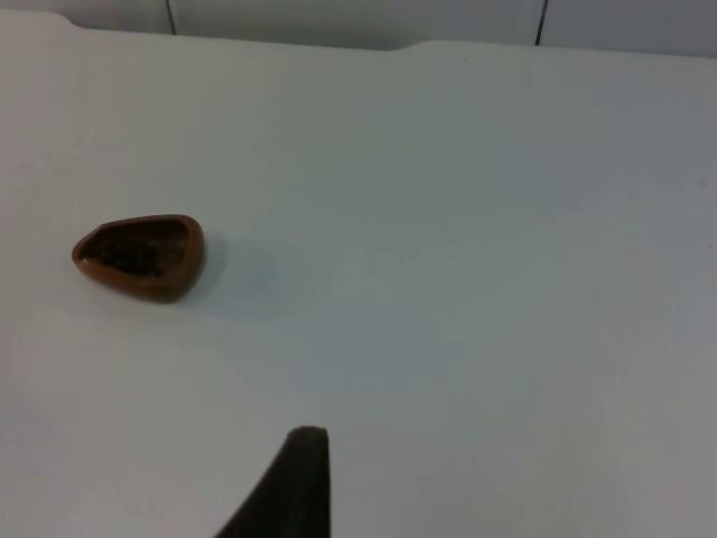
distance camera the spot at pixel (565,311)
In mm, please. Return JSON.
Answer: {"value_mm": 489}
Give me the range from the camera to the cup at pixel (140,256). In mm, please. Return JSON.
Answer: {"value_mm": 511}
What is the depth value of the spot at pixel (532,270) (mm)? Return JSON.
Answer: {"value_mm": 515}
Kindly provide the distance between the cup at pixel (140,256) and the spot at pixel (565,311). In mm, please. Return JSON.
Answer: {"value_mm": 313}
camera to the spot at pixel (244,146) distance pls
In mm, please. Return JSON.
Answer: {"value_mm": 617}
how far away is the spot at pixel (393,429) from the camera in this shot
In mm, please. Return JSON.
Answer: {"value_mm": 428}
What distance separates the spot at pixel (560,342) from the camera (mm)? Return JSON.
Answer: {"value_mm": 471}
